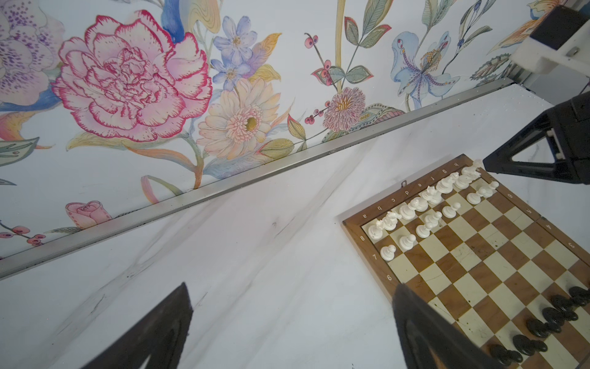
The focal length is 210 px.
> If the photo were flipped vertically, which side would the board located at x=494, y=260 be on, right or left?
right
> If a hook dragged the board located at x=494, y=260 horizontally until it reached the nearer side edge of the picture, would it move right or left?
right
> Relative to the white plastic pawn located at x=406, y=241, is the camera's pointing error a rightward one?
no
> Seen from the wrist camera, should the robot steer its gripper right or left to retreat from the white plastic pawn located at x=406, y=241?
left
